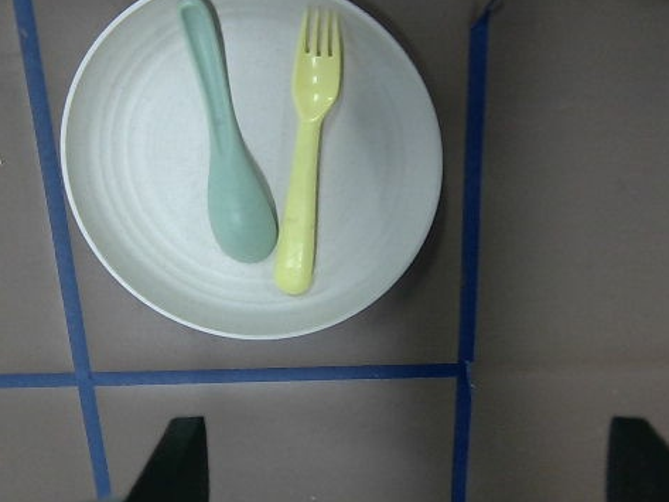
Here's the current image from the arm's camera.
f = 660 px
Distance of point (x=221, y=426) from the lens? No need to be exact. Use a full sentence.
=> The range from the camera to point (x=221, y=426) is 46 centimeters.
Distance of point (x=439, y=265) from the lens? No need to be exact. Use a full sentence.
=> The range from the camera to point (x=439, y=265) is 41 centimeters.
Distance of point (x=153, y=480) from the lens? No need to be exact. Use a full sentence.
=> The range from the camera to point (x=153, y=480) is 12 centimeters.
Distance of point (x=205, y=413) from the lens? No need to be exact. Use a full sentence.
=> The range from the camera to point (x=205, y=413) is 45 centimeters.
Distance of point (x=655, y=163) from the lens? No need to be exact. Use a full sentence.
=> The range from the camera to point (x=655, y=163) is 39 centimeters.
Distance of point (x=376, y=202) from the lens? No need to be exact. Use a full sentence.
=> The range from the camera to point (x=376, y=202) is 40 centimeters.
